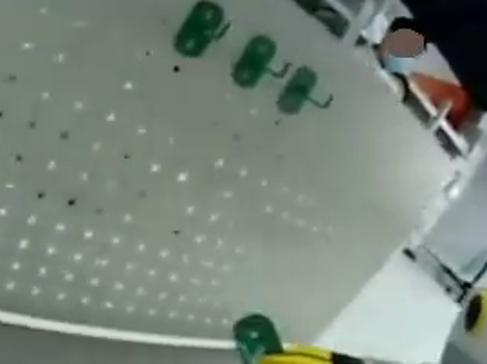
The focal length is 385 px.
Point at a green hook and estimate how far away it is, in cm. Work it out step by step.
Location: (257, 339)
Opposite edges: (236, 348), (277, 330)
Size in the image = √((277 - 236)² + (348 - 330)²) = 45 px
Actual size ≈ 2.5 cm
Depth = focal length · actual size / size in the image = 385 · 2.5 / 45 = 21.4 cm
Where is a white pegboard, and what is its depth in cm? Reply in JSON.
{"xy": [24, 127], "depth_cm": 24.3}
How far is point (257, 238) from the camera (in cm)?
39.5
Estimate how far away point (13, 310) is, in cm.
33.7
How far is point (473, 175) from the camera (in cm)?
446.5
